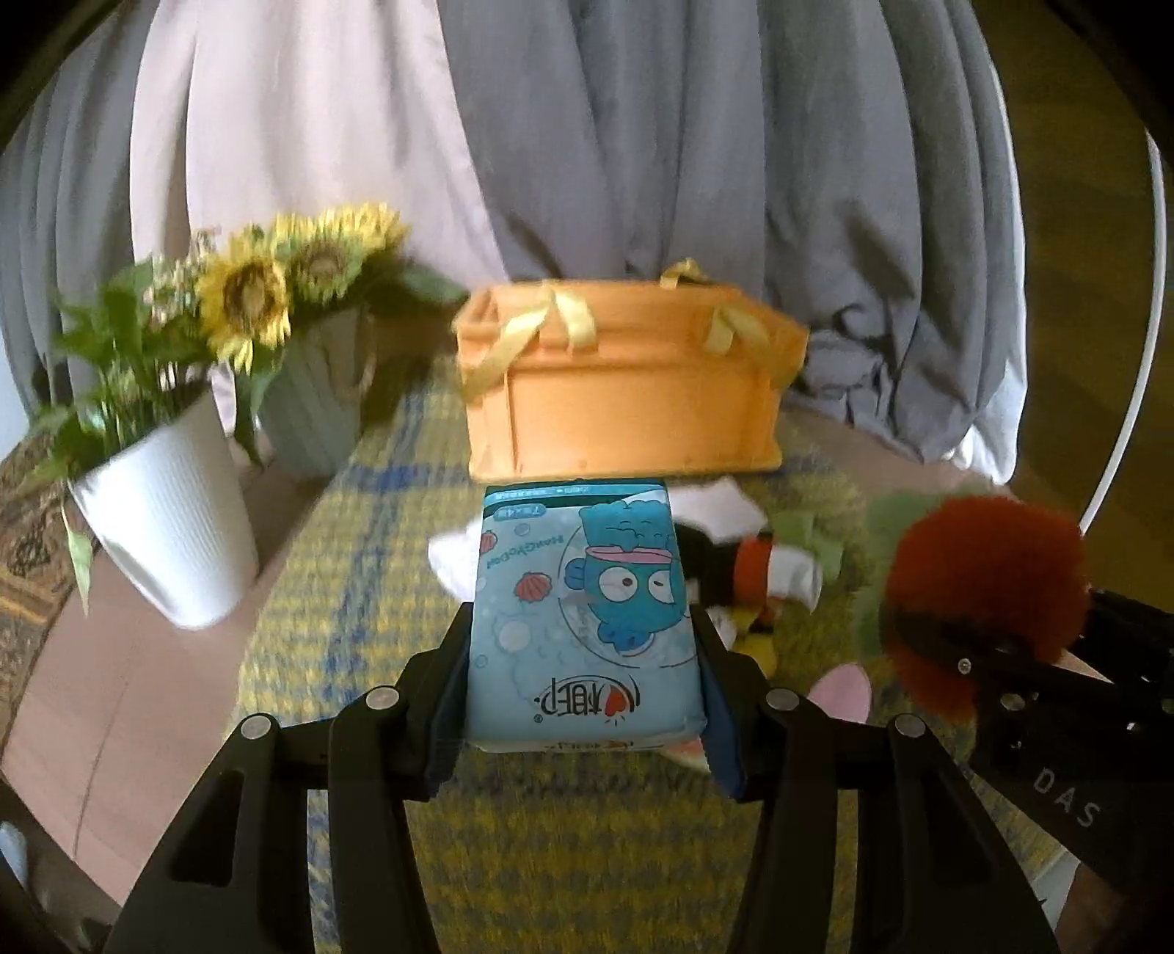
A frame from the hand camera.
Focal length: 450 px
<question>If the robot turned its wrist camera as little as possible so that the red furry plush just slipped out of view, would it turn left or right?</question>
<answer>left</answer>
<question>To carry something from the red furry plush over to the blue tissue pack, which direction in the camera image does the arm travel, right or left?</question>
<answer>left</answer>
